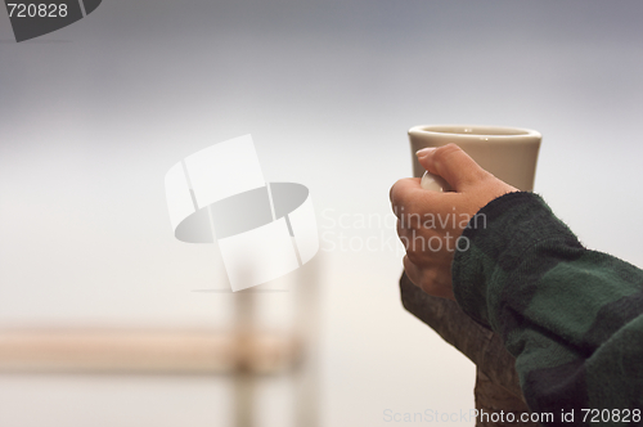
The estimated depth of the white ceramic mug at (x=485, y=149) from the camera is 0.350m.
